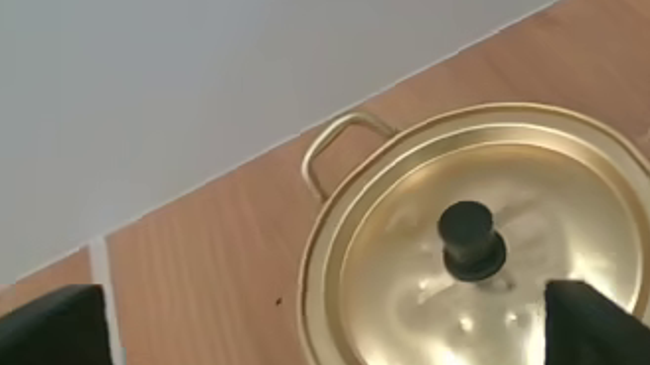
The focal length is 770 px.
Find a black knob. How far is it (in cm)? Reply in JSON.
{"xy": [471, 237], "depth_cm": 30.8}
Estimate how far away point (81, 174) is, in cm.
47.6
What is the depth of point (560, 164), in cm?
35.4
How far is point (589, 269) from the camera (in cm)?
31.3
